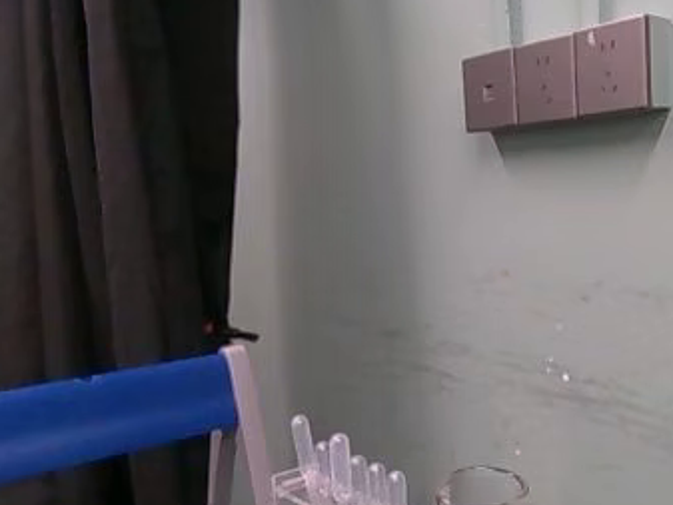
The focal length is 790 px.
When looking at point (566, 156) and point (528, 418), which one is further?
point (528, 418)

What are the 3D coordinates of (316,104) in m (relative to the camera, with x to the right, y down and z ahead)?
(-0.028, -0.231, 1.262)

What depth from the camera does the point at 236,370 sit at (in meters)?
0.74

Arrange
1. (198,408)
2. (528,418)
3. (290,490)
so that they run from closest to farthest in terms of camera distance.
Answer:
1. (290,490)
2. (198,408)
3. (528,418)

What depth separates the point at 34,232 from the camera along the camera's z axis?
1.13m

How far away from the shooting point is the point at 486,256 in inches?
37.44

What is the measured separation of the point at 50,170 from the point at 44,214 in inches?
2.31

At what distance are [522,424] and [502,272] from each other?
0.18 meters

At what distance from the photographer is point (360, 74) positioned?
1.15 m

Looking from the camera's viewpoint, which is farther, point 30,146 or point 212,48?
point 212,48

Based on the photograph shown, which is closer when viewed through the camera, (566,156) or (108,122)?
(566,156)

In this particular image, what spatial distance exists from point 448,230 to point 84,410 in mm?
515

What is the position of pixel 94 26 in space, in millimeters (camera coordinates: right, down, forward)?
(-284, -268, 990)

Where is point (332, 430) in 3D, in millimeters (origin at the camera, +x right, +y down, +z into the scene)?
(-5, 296, 1308)

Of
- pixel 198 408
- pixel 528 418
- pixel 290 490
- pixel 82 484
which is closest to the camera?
pixel 290 490

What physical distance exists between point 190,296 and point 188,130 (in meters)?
0.28

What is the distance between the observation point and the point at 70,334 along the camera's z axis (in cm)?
110.2

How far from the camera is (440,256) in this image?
1.03 meters

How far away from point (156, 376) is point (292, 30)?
765 mm

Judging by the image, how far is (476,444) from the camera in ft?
3.27

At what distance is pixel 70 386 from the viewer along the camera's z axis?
663mm

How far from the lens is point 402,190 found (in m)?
1.09

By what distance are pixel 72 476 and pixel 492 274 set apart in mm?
624
